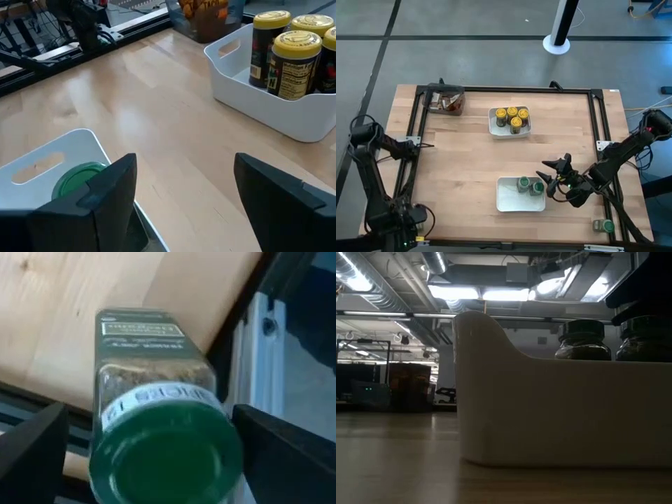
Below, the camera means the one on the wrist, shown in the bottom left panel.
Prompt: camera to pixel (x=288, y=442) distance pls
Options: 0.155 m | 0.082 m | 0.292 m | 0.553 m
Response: 0.082 m

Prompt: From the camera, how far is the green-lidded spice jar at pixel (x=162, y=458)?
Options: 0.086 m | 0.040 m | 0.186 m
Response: 0.086 m

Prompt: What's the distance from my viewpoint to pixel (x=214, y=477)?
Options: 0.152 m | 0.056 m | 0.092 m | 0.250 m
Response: 0.092 m

